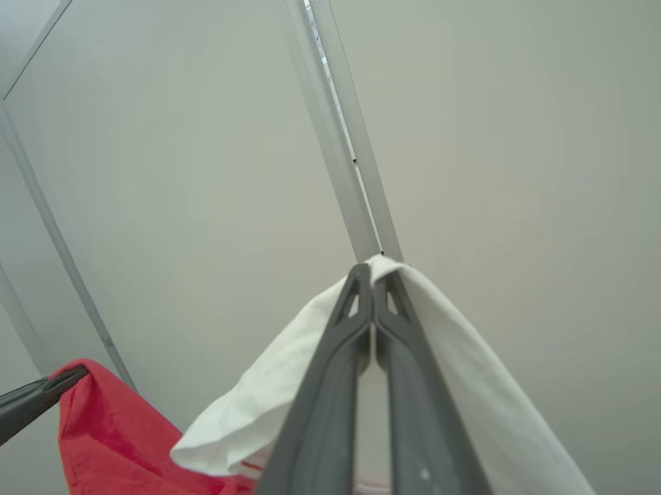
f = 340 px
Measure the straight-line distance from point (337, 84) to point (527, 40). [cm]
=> 23.8 centimetres
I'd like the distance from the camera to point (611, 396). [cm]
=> 39.2 centimetres
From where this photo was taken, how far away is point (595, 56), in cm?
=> 31.2 centimetres
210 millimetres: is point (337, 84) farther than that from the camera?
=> yes
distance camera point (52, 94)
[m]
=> 0.871 metres
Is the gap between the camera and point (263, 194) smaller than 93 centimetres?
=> yes
